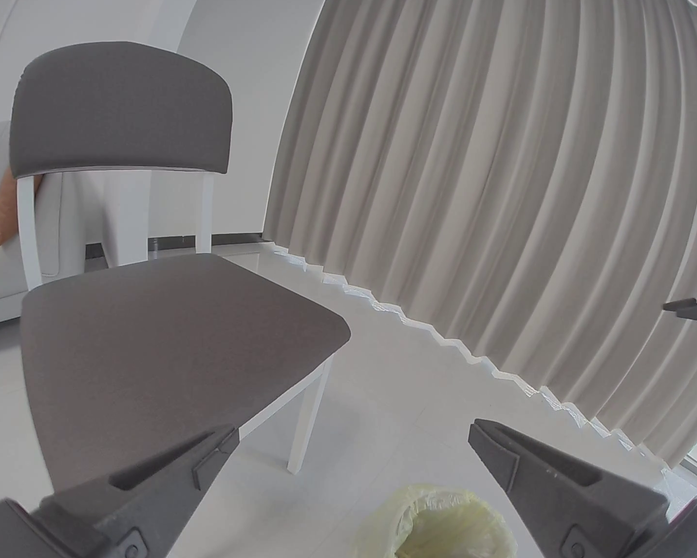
which of the surface at (534, 147) and the surface at (328, 178) does the camera see from farther away
Answer in a sentence.
=> Of the pair the surface at (534, 147) and the surface at (328, 178), the one farther out is the surface at (328, 178).
Which one is closer to the lens, the surface at (197, 304) or the surface at (347, 409), in this image? Answer in a sentence.
=> The surface at (197, 304) and the surface at (347, 409) differ in depth, and the closer of them is the surface at (197, 304).
camera to the surface at (482, 481) distance pls
[centimetres] Answer in a sentence.
=> Along the camera's viewing axis, the surface at (482, 481) is 58.0 cm out.
What's the distance to the surface at (436, 87) from the camera position? [centimetres] Answer in a sentence.
=> Relative to the camera, the surface at (436, 87) sits at a depth of 126.6 cm.
Find the real distance, not the image one, between the surface at (197, 304) and the surface at (456, 320). [centimetres] Answer in a sentence.
=> distance from the surface at (197, 304) to the surface at (456, 320) is roughly 134.4 cm
Is the surface at (456, 320) more distant from the camera than 90 cm? (yes/no)
=> yes
